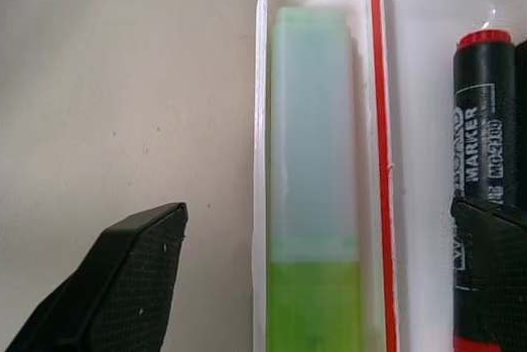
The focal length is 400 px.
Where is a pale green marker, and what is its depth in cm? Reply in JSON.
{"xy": [313, 208], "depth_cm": 12.5}
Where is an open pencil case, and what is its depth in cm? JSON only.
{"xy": [264, 138], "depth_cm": 12.7}
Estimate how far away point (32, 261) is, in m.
0.14
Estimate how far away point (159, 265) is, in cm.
8.3
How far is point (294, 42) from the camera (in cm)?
13.2
